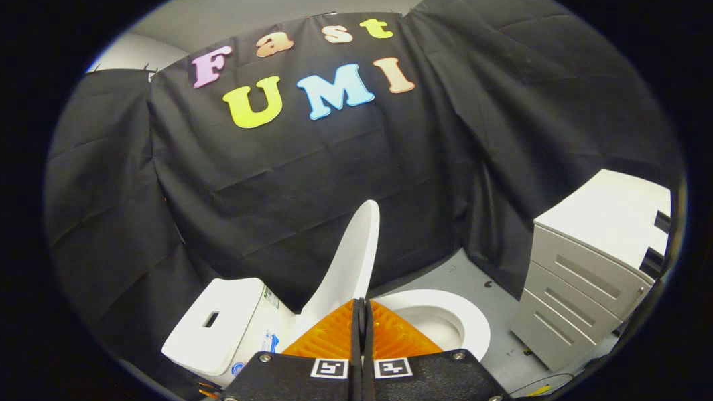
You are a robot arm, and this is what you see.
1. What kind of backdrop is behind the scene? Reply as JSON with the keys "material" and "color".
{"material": "fabric", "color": "black"}
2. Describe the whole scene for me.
A wide, round fisheye view looks past a gripper with orange fingers towards a white toilet with its lid raised. A white set of drawers stands on the right, and dark cloth hangs behind everything. Colourful letters on the cloth spell out "Fast UMI".
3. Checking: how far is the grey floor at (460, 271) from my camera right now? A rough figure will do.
39 inches
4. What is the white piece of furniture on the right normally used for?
It is a set of drawers, normally used for storing things.
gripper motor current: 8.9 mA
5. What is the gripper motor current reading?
8.9 mA
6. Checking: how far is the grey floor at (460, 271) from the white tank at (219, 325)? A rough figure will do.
42 inches
